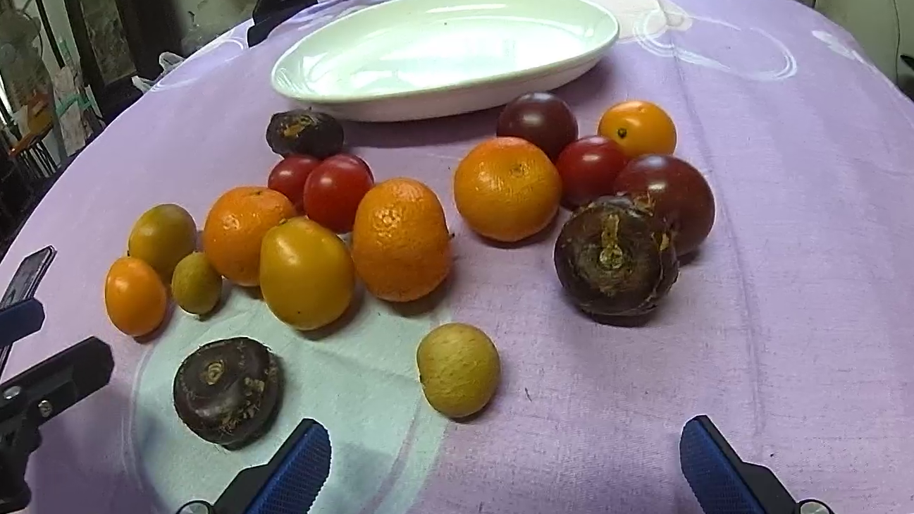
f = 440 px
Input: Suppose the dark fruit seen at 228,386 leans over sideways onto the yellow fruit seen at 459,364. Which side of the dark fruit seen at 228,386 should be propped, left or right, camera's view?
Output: right
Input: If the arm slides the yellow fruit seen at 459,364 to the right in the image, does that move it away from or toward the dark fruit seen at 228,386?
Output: away from
